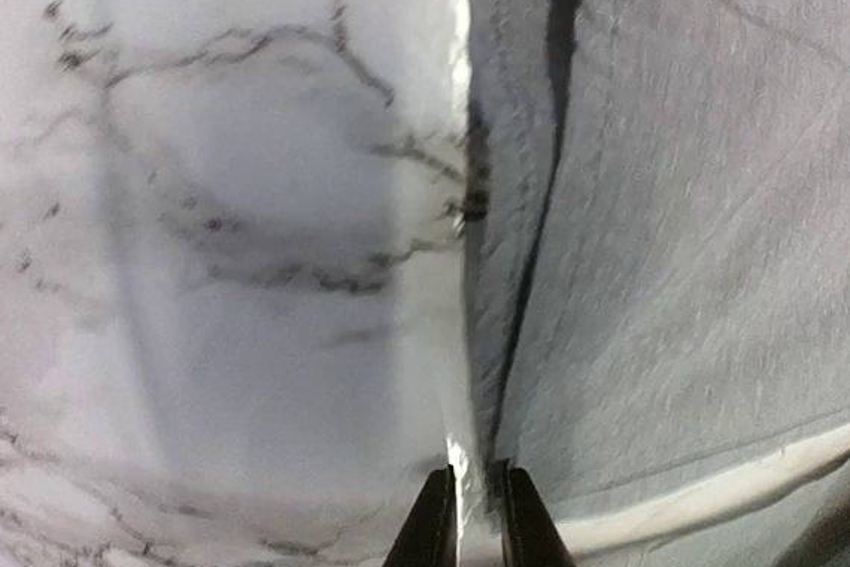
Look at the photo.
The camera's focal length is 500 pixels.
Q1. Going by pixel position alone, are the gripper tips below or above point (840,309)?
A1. In the image, the gripper tips are below point (840,309).

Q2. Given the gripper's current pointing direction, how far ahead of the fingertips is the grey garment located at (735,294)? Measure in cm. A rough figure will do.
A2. Projected onto the approach axis, the distance from the fingertips to the grey garment located at (735,294) comes to 3 centimetres.

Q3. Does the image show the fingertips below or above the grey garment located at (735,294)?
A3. The fingertips appear below the grey garment located at (735,294) in the image.

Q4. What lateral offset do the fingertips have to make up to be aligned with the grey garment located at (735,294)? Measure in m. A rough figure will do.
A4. The TCP must translate sideways to align with the grey garment located at (735,294), by 0.06 metres right.

